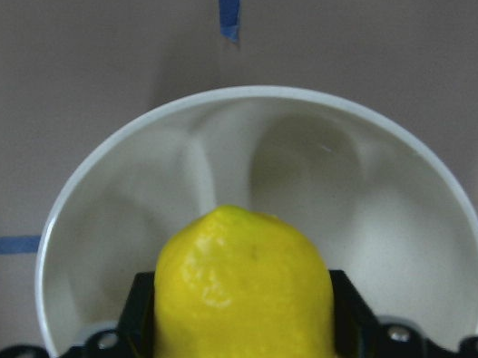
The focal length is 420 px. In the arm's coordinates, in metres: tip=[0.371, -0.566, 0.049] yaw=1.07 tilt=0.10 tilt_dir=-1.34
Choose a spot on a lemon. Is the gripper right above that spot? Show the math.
Lemon: at (243, 285)
Going straight down, the gripper lands at: (239, 234)
Error right in the picture ~ 0.001 m
Error up in the picture ~ 0.020 m (measured in the arm's xy plane; from this camera angle, the point appears below the landing spot)
Picture right, in the arm's axes = (cos(yaw), sin(yaw)) = (cos(1.07), sin(1.07)) = (0.480, 0.877)
Picture up, in the arm's axes = (-sin(yaw), cos(yaw)) = (-0.877, 0.480)
Move = error right * picture right + error up * picture up = 0.001 * (0.480, 0.877) + 0.020 * (-0.877, 0.480) = (-0.017, 0.010) m
New position = tip + move = (0.371, -0.566) + (-0.017, 0.010) = (0.354, -0.556) m
Length of the move = sqrt((-0.017)**2 + 0.010**2) = 0.01972 m
Lined up (within 0.02 m)? 0.01972 < 0.02, so yes
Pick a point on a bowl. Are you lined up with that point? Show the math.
Bowl: at (313, 159)
Going straight down, the gripper lands at: (239, 234)
Error right in the picture ~ 0.036 m
Error up in the picture ~ 0.039 m
Picture right, in the arm's axes = (cos(yaw), sin(yaw)) = (cos(1.07), sin(1.07)) = (0.480, 0.877)
Picture up, in the arm's axes = (-sin(yaw), cos(yaw)) = (-0.877, 0.480)
Move = error right * picture right + error up * picture up = 0.036 * (0.480, 0.877) + 0.039 * (-0.877, 0.480) = (-0.017, 0.050) m
New position = tip + move = (0.371, -0.566) + (-0.017, 0.050) = (0.354, -0.516) m
Length of the move = sqrt((-0.017)**2 + 0.050**2) = 0.053 m
Lined up (within 0.02 m)? 0.053 >= 0.02, so no
